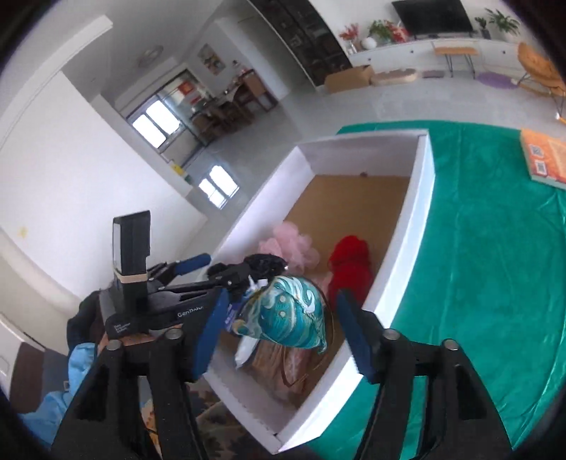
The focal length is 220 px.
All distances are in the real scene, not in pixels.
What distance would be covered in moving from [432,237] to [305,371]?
0.274 metres

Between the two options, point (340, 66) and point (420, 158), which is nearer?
point (420, 158)

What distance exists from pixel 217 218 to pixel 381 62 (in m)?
2.788

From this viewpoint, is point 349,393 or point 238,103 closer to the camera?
point 349,393

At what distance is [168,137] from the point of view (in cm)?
434.4

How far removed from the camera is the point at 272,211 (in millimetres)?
471

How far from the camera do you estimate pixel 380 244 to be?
0.324 metres

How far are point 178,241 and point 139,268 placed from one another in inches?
86.21

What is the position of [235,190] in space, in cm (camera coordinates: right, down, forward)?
(-49.1, -47.8, 234.9)

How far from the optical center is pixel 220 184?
8.904 ft

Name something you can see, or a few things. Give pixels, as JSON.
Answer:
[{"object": "teal wave-patterned pouch", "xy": [290, 311]}, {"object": "blue sleeve", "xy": [74, 375]}]

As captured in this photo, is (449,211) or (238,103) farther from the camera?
(238,103)

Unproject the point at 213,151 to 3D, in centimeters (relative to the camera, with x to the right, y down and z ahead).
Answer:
(-136.4, -170.4, 414.8)

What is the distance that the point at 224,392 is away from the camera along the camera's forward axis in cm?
22.8

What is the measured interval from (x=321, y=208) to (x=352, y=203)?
0.069 metres

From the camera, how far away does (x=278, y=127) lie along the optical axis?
2.772 m

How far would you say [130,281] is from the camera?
0.145m

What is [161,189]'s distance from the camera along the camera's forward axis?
1.877 metres
